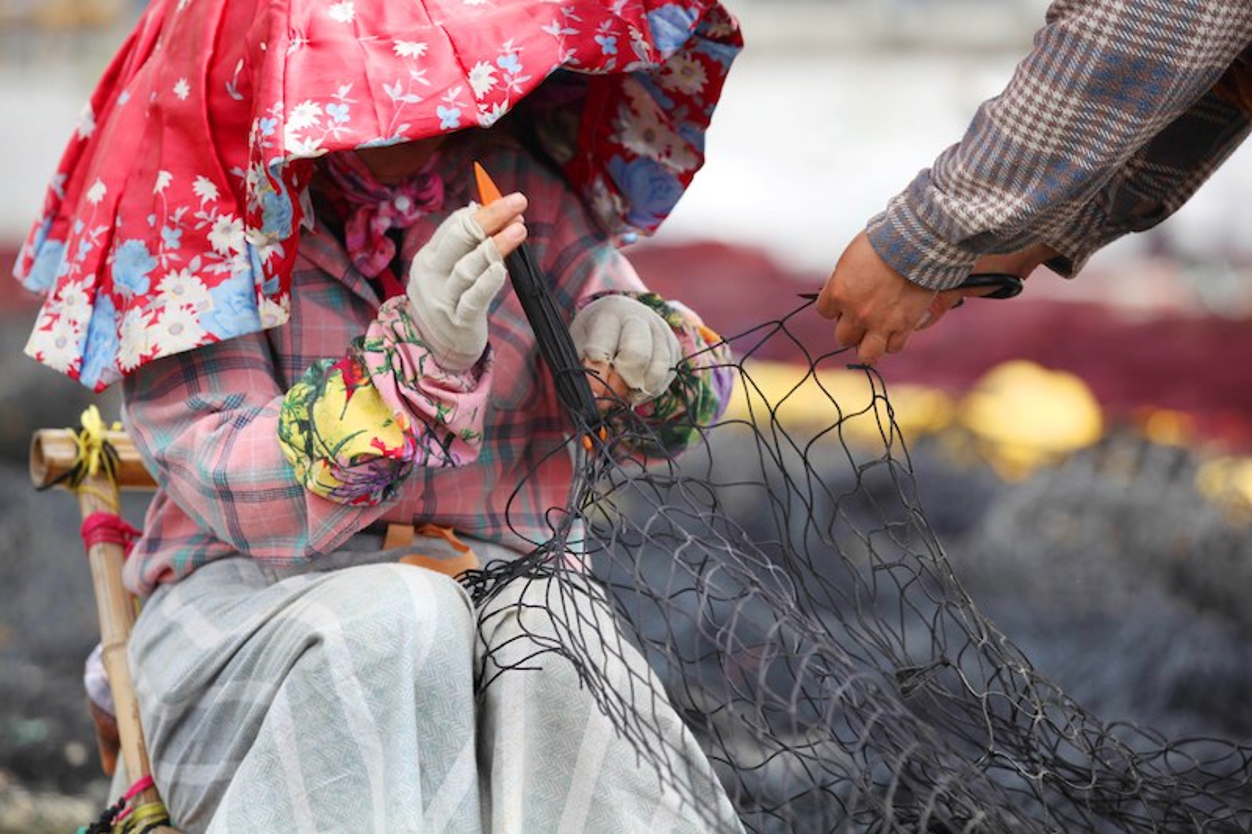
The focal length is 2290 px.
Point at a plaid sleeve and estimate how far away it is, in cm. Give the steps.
Location: (230, 452)
Endpoints: (158, 362), (312, 556)
Span in the image = sqrt((312 - 158)^2 + (556 - 362)^2) = 248 px
Actual span: about 22.2 cm
Distance from the camera = focal length * actual span / span in the image = 2290 * 22.2 / 248 = 205.0 cm
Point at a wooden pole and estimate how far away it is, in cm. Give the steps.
Location: (105, 579)
Endpoints: (74, 432), (155, 830)
Span in the image = sqrt((155 - 74)^2 + (830 - 432)^2) = 406 px
Actual span: about 41.7 cm
Distance from the camera = focal length * actual span / span in the image = 2290 * 41.7 / 406 = 235.2 cm
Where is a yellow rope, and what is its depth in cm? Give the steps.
Location: (96, 445)
Endpoints: (93, 406), (96, 474)
Span in the image = sqrt((96 - 93)^2 + (474 - 406)^2) = 68 px
Actual span: about 7.3 cm
Distance from the camera = focal length * actual span / span in the image = 2290 * 7.3 / 68 = 245.8 cm
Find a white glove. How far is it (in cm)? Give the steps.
Location: (456, 290)
Endpoints: (449, 371), (462, 208)
Span in the image = sqrt((462 - 449)^2 + (371 - 208)^2) = 164 px
Actual span: about 14.0 cm
Distance from the camera = focal length * actual span / span in the image = 2290 * 14.0 / 164 = 195.5 cm
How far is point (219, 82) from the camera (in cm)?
207.0
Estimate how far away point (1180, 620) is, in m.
3.223
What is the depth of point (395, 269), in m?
2.195
